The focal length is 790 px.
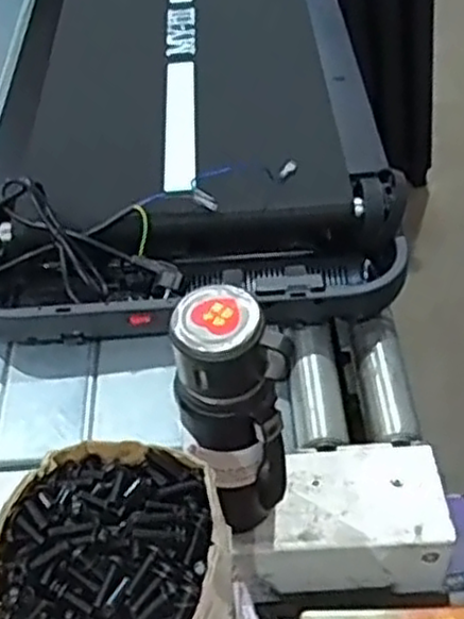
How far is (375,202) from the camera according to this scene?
0.854 metres

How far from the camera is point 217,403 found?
21.72 inches

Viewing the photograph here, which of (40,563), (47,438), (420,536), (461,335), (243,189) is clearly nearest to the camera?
(40,563)

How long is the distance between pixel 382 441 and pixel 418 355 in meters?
1.029

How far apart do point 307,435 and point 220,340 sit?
28.0 cm

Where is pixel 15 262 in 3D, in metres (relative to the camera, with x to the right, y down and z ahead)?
(-0.238, -0.052, 0.857)

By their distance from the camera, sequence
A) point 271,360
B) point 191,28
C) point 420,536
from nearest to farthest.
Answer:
point 271,360 < point 420,536 < point 191,28

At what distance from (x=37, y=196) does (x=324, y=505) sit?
0.434 metres

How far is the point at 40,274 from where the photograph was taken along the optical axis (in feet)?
2.901

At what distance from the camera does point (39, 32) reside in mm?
1171

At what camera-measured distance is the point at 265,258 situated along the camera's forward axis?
883 millimetres

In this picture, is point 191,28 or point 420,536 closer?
point 420,536

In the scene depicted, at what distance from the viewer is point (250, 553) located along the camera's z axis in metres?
0.666

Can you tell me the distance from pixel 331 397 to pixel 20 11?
3.084 ft

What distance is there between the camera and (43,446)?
77.2 cm

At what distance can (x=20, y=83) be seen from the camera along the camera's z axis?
1.087m

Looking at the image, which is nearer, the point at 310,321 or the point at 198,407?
the point at 198,407

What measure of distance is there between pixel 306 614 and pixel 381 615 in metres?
0.064

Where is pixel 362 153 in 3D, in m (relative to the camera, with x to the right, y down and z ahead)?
(0.151, -0.179, 0.932)

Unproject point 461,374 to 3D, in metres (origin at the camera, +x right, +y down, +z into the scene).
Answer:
(0.491, 0.141, 1.708)

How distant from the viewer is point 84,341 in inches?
32.36

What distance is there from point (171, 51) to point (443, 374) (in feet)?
3.118

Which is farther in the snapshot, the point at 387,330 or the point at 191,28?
the point at 191,28
